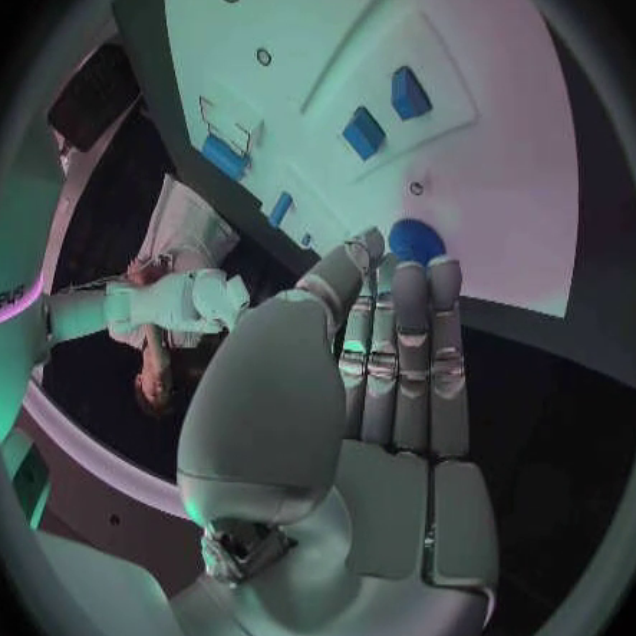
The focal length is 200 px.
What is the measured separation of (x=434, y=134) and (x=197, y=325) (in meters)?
0.436

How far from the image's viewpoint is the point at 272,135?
0.160m

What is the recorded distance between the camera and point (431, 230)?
0.148m

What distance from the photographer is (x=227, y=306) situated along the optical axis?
0.351 m

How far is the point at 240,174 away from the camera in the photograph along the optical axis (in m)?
0.225

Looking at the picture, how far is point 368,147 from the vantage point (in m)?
0.098

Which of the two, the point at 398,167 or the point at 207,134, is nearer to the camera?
the point at 398,167

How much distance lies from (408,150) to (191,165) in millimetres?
475

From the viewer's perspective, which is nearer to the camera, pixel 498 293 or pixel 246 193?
pixel 498 293

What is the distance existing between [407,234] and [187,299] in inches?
16.04

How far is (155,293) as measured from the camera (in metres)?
0.344

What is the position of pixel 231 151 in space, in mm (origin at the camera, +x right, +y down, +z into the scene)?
(-108, -166, 197)

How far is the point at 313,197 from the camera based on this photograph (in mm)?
211

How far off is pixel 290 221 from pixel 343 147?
175 millimetres

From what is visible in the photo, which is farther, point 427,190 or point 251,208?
point 251,208

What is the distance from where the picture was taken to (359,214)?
196 mm

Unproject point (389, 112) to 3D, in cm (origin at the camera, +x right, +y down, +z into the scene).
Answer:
(4.1, -9.6, 8.5)
